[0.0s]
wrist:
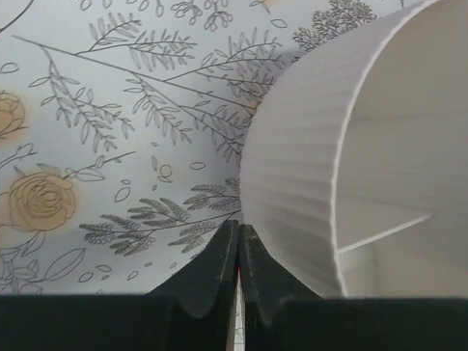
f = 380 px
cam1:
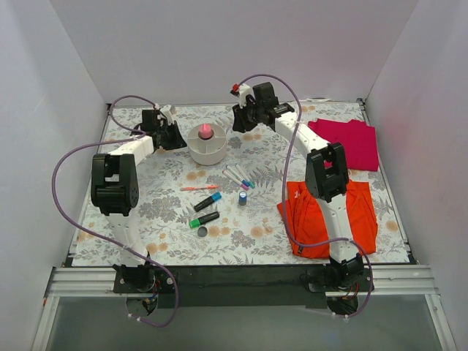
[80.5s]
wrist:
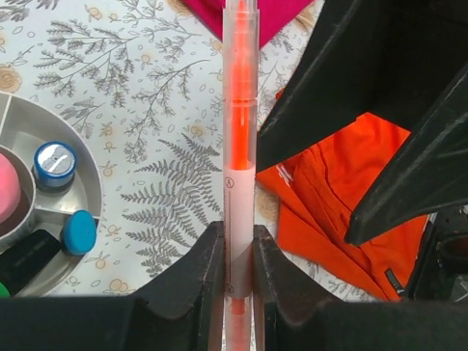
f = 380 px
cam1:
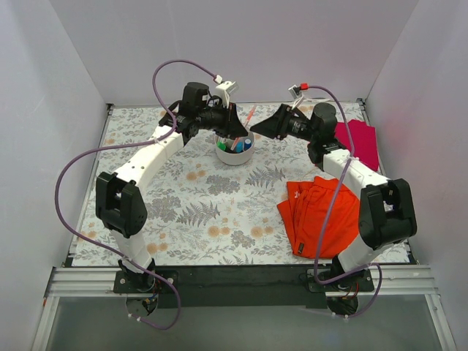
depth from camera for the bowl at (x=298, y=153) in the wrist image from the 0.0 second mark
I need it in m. 0.128 m
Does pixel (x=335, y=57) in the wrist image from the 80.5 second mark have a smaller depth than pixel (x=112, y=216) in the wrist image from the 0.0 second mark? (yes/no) yes
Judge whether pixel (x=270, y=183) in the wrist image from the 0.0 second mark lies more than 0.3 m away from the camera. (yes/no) no
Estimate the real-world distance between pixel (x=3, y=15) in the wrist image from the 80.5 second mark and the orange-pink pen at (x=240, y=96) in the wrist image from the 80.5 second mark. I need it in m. 0.363 m
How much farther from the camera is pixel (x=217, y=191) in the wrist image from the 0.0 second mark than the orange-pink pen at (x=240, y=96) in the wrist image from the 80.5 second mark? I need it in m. 0.096 m
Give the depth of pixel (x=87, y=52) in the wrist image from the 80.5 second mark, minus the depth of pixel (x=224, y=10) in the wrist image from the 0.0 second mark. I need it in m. 0.196 m
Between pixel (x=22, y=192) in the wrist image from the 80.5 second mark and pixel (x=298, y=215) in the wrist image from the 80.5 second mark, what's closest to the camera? pixel (x=22, y=192) in the wrist image from the 80.5 second mark
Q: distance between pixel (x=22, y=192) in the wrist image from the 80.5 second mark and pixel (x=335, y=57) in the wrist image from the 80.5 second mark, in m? 0.191 m
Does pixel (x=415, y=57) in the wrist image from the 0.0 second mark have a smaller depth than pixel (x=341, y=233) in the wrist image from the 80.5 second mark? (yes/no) yes
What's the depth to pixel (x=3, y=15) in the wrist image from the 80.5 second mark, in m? 0.362 m
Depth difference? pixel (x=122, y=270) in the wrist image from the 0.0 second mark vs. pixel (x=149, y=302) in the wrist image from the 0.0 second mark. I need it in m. 0.150 m
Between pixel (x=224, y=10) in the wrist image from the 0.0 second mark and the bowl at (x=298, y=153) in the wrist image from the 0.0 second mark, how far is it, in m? 0.105 m
